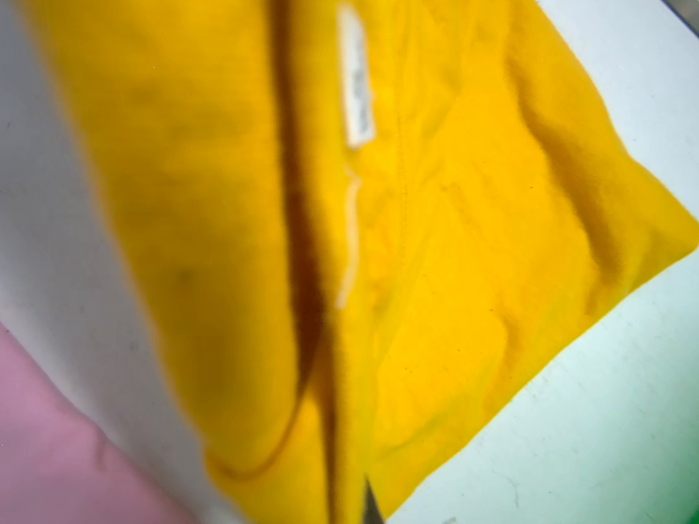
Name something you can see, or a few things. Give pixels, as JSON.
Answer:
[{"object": "neck label", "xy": [358, 76]}]

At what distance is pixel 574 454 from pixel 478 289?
96mm

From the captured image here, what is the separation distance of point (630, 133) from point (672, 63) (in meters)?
0.052

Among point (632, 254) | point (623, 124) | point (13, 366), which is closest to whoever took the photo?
point (13, 366)

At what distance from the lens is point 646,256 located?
0.536 feet

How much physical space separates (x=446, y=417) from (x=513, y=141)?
0.123 metres

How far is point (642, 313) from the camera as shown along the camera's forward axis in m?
0.178

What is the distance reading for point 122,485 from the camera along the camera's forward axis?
13.3 centimetres

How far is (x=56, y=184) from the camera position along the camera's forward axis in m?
0.142

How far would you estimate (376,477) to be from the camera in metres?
0.136

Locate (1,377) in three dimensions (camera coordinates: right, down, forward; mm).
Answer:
(-152, 47, 127)

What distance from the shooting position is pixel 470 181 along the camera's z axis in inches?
5.93

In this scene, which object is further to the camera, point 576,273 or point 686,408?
point 686,408

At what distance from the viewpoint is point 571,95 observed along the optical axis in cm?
16.2

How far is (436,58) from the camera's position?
0.478 feet

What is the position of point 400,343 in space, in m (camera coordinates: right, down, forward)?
(0.021, 0.033, 0.141)

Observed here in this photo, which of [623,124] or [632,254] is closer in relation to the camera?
[632,254]

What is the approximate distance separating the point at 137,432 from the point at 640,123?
0.301m
